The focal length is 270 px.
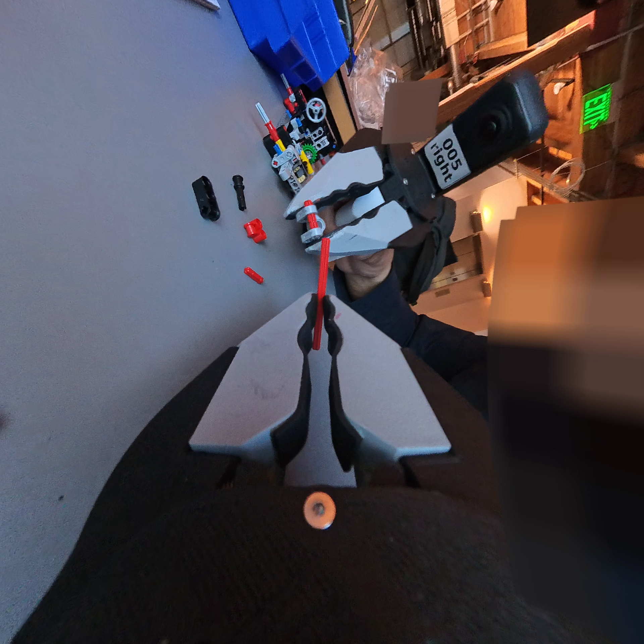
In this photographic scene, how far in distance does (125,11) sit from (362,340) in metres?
0.213

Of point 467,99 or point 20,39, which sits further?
point 467,99

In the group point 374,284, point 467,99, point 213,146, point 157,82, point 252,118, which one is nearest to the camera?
point 157,82

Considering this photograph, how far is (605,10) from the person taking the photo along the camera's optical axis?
8.136ft

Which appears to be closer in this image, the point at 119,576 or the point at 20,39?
the point at 119,576

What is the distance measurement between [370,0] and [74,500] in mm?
3261

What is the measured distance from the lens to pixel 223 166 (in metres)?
0.187

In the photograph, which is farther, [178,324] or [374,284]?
[374,284]

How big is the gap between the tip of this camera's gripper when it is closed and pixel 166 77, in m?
0.158

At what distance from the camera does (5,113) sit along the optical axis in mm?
83

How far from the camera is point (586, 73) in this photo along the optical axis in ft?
9.238

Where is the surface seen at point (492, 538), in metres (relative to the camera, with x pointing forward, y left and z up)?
(0.047, -0.030, -0.038)

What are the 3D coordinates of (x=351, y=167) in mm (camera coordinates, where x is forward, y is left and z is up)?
(178, -19, 102)

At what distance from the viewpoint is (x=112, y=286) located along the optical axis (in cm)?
9.7

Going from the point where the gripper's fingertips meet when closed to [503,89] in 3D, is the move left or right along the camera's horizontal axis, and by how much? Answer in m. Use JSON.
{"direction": "right", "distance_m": 0.114}

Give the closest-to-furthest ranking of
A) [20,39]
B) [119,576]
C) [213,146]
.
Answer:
[119,576], [20,39], [213,146]

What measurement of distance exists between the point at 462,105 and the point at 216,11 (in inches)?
156.68

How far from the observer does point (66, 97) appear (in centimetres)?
10.1

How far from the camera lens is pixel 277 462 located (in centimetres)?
7.3

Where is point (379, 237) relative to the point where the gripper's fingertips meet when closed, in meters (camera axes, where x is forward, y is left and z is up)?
(0.030, -0.039, 0.042)

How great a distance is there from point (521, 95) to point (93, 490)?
0.277m

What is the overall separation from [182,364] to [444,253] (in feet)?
4.599

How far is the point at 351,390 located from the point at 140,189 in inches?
4.93

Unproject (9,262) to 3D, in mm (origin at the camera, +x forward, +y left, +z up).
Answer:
(74, 86, 16)

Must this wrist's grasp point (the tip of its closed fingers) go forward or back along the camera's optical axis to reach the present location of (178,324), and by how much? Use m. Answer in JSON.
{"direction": "back", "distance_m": 0.035}

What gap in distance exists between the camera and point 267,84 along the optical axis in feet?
1.095

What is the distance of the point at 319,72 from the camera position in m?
0.443
